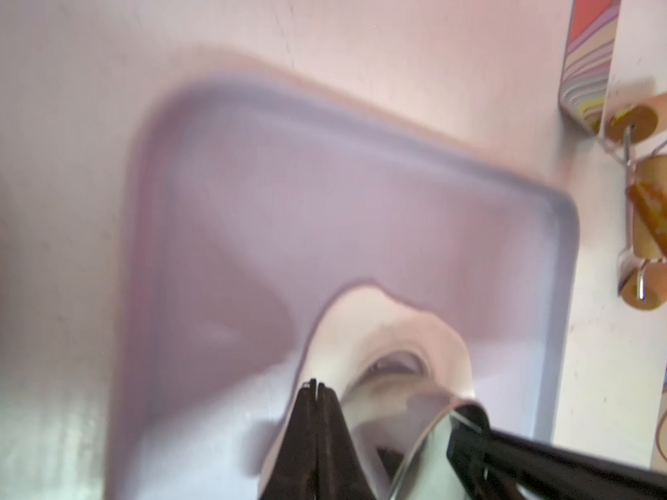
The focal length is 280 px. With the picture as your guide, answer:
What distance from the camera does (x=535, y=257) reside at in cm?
20.5

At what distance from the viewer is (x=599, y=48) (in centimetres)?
23.1

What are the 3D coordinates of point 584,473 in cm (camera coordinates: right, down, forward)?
(9.5, 8.0, 11.6)

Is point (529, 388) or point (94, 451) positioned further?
point (529, 388)

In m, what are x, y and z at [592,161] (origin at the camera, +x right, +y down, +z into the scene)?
(0.208, -0.068, 0.241)

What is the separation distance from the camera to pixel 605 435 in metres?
0.320

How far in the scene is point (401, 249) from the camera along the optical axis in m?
0.138

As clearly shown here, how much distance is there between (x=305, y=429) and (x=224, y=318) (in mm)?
46

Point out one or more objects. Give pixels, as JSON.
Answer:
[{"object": "cup", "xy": [427, 436]}]

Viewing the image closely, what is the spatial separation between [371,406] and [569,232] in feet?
0.683

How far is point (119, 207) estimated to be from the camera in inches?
3.09

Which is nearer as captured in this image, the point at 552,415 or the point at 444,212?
the point at 444,212

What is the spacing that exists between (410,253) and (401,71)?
7.8 cm

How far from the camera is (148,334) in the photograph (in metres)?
0.086

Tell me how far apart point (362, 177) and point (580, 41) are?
220 mm

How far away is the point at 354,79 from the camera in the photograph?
115mm

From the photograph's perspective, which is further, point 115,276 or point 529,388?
point 529,388

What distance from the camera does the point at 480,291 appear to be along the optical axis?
175 millimetres
